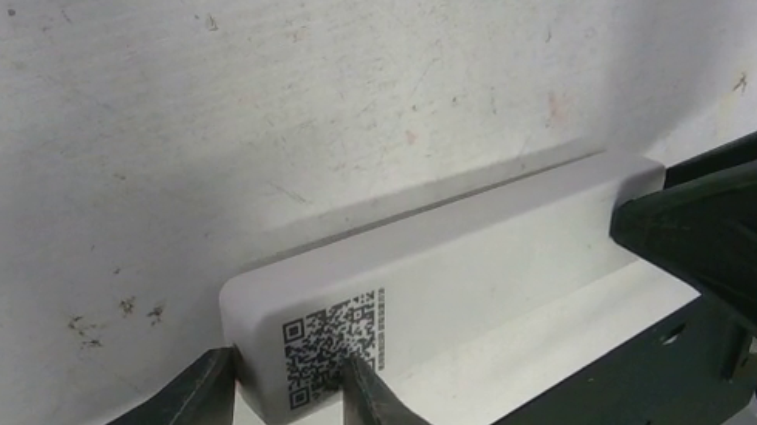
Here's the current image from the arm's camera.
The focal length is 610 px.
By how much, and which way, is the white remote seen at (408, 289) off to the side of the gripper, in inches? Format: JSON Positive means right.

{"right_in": 1.2}

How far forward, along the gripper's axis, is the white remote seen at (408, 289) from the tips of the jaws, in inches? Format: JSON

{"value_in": 0.6}

